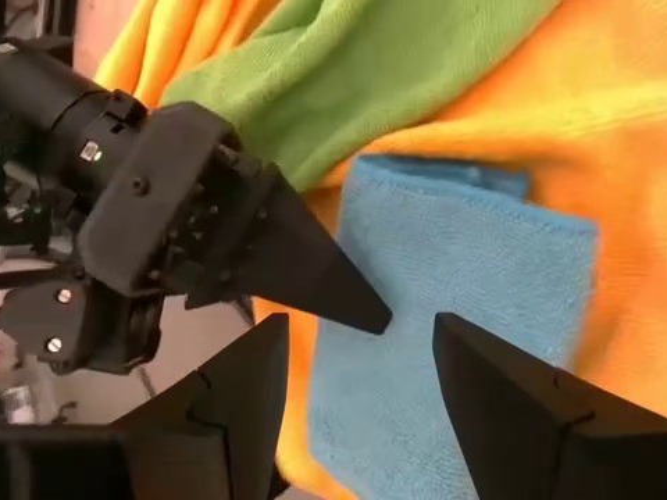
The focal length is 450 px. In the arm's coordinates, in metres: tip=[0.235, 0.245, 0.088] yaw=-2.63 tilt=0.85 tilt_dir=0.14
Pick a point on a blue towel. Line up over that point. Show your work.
Blue towel: at (460, 250)
Where the gripper would land: (505, 293)
Gap right in the picture ~ -0.017 m
Gap up in the picture ~ 0.014 m
Picture right, in the arm's axes = (cos(yaw), sin(yaw)) = (cos(-2.63), sin(-2.63)) = (-0.872, -0.490)
Picture up, in the arm's axes = (-sin(yaw), cos(yaw)) = (0.490, -0.872)
Move = gap right * picture right + gap up * picture up = -0.017 * (-0.872, -0.490) + 0.014 * (0.490, -0.872) = (0.022, -0.004) m
New position = tip + move = (0.235, 0.245) + (0.022, -0.004) = (0.257, 0.241) m
Distance to move = sqrt(0.022**2 + (-0.004)**2) = 0.022 m
Lined up already (within 0.02 m)? 0.022 >= 0.02, so no
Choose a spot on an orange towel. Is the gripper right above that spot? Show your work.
Orange towel: at (624, 106)
Where the gripper would land: (505, 293)
Gap right in the picture ~ 0.030 m
Gap up in the picture ~ 0.062 m
Picture right, in the arm's axes = (cos(yaw), sin(yaw)) = (cos(-2.63), sin(-2.63)) = (-0.872, -0.490)
Picture up, in the arm's axes = (-sin(yaw), cos(yaw)) = (0.490, -0.872)
Move = gap right * picture right + gap up * picture up = 0.030 * (-0.872, -0.490) + 0.062 * (0.490, -0.872) = (0.004, -0.069) m
New position = tip + move = (0.235, 0.245) + (0.004, -0.069) = (0.239, 0.176) m
Distance to move = sqrt(0.004**2 + (-0.069)**2) = 0.069 m
Lined up (within 0.02 m)? 0.069 >= 0.02, so no
